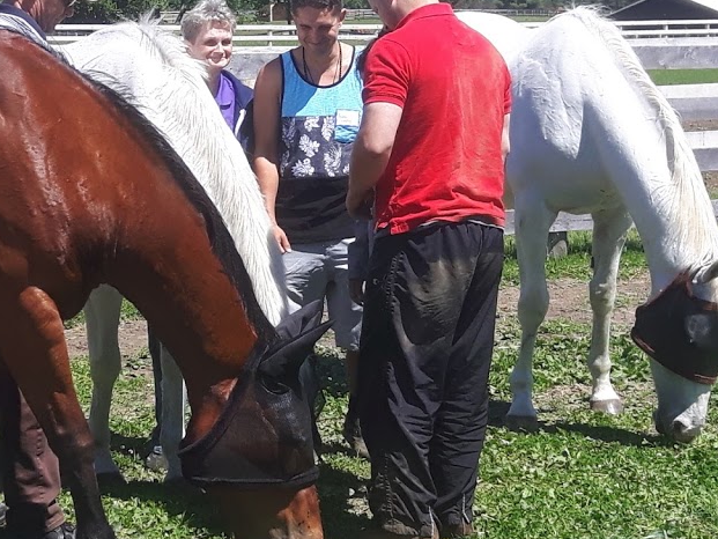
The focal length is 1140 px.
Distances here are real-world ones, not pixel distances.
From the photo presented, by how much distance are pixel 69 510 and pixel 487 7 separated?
4814 cm

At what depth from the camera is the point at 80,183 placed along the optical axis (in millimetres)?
3690

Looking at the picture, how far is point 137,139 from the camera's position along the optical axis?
3.84m

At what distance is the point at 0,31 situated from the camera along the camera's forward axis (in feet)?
12.7

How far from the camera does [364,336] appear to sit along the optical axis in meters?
4.23

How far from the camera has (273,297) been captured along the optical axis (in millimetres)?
3974

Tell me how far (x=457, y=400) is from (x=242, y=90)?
2.13 meters

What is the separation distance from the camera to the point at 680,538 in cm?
421

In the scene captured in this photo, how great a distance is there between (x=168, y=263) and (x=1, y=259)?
0.54 meters

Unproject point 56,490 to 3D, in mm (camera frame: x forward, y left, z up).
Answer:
(4310, 1146, -838)

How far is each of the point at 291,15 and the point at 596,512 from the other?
7.83ft

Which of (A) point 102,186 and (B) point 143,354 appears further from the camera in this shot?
(B) point 143,354

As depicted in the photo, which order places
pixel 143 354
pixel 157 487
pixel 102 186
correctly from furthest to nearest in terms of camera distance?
1. pixel 143 354
2. pixel 157 487
3. pixel 102 186

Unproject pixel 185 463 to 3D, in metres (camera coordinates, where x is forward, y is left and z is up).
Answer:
(3.87, 0.59, -0.65)

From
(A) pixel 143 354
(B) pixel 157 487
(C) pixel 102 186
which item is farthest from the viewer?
(A) pixel 143 354

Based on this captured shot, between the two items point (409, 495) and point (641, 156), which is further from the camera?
point (641, 156)

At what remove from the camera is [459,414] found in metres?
4.28

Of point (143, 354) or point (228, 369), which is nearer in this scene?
point (228, 369)

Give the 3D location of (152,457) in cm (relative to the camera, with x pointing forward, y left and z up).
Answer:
(518, 94, -85)

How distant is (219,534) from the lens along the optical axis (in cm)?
436

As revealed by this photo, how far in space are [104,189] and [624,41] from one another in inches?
133

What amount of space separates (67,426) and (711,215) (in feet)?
10.7

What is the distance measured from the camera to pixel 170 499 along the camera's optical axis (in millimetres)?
4746
